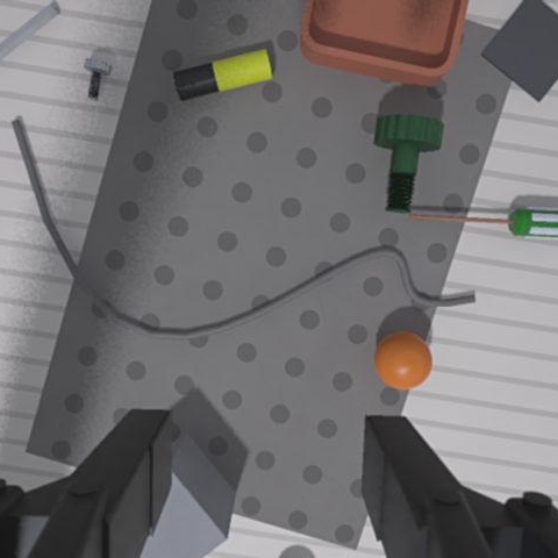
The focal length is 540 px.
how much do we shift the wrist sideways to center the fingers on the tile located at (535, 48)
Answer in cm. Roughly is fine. Right by 20 centimeters.
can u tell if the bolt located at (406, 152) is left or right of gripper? Right.
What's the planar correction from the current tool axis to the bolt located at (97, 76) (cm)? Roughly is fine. Left by 13 centimeters, up by 16 centimeters.
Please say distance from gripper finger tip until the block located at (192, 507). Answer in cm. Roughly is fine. ~26 centimeters.
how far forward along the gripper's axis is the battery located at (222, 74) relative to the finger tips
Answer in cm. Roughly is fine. ~27 centimeters.
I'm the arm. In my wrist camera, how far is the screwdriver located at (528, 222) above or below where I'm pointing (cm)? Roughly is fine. Up by 6 centimeters.
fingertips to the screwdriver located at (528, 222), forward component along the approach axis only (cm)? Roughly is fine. ~26 centimeters.
